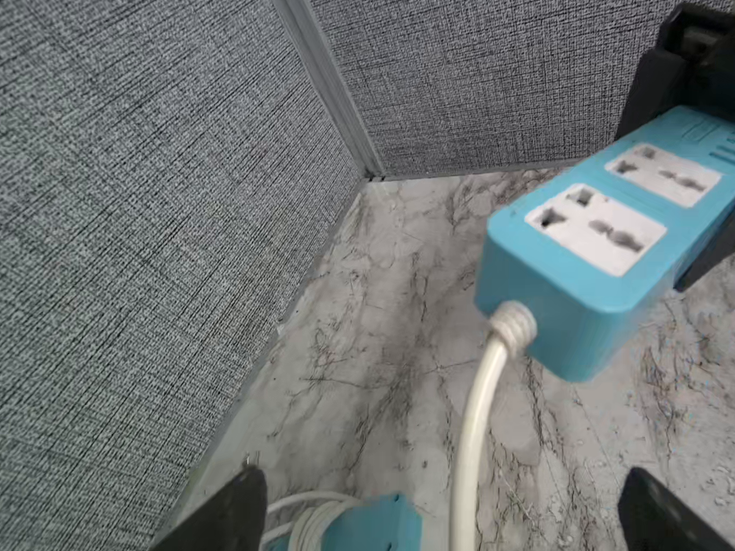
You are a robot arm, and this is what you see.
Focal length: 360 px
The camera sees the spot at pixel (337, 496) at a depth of 0.364 metres.
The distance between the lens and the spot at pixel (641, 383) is 0.304 metres.
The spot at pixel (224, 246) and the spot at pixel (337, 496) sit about 0.343 metres from each other.
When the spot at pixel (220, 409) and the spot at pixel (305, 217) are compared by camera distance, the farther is the spot at pixel (305, 217).
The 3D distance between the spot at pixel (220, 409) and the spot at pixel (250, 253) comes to 0.207 metres.
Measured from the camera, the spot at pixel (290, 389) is 0.488 metres away.
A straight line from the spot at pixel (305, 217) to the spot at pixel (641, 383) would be 0.541 metres long.
